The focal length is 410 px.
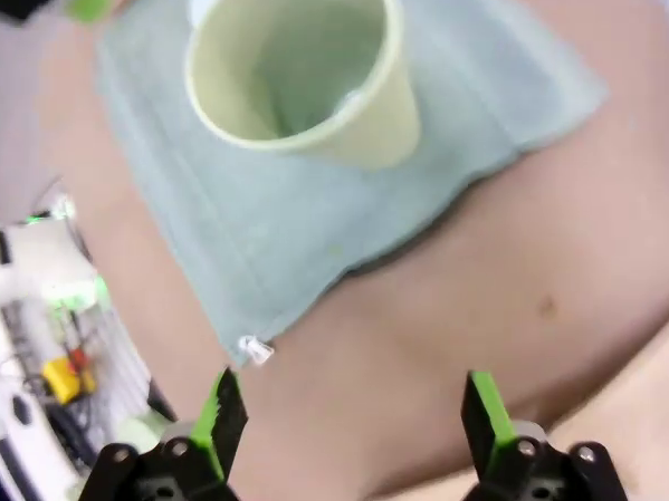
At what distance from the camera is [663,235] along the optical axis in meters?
0.224

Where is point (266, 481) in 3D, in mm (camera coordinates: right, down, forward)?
(-69, 226, 351)

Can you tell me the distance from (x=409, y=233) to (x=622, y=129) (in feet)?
0.583

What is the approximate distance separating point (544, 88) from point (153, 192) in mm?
349

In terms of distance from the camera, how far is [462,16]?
25.1 centimetres

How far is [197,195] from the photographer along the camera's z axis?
0.331 m

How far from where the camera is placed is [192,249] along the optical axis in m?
0.349

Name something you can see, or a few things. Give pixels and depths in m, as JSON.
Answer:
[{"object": "light green tumbler", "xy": [303, 71], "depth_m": 0.229}, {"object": "green mat", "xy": [276, 210], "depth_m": 0.308}]

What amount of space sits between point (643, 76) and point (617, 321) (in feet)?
0.611

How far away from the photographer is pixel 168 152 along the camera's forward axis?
34.0cm

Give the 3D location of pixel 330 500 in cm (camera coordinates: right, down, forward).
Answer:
(-0.6, 23.3, 33.0)

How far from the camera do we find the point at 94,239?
0.405m

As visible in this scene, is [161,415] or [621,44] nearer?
[621,44]

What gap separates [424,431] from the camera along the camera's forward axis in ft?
0.967

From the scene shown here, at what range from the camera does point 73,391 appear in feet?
1.896

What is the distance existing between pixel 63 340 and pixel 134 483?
0.644m

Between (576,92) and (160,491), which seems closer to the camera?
(160,491)

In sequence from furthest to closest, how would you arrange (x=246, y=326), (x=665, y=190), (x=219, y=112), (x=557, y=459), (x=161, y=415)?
(x=161, y=415) → (x=246, y=326) → (x=665, y=190) → (x=219, y=112) → (x=557, y=459)
